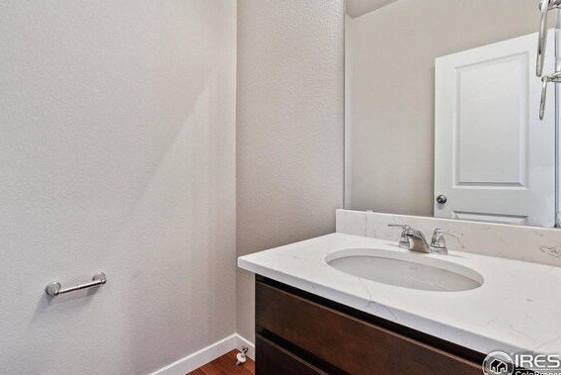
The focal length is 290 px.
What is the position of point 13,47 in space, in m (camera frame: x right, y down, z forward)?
(-0.96, -0.50, 1.06)

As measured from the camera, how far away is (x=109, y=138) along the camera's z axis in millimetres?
1279

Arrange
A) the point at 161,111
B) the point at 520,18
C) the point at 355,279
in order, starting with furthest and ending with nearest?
the point at 161,111
the point at 520,18
the point at 355,279

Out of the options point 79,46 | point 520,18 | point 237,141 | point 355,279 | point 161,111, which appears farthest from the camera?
point 237,141

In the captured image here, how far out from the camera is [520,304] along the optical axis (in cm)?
61

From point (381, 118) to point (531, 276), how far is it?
79 centimetres

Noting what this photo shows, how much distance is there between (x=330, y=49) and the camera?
1.37 metres

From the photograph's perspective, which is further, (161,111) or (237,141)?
(237,141)

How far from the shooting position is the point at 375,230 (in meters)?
1.23

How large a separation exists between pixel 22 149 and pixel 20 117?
12 centimetres

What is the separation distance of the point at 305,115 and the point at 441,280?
3.01ft

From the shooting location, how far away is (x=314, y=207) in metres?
1.42

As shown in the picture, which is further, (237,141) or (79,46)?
(237,141)

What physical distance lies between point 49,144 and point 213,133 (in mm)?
742

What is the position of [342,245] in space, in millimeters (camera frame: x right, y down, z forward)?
(241, 226, 1131)

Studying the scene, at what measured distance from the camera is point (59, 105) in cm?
115

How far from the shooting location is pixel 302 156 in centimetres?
145

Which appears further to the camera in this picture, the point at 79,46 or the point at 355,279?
the point at 79,46

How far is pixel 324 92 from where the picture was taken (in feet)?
4.55

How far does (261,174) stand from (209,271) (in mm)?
621

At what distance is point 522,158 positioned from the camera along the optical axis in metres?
0.93

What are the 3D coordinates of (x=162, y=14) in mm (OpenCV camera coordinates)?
(-581, -854, 1417)

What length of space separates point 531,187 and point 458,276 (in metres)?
0.38
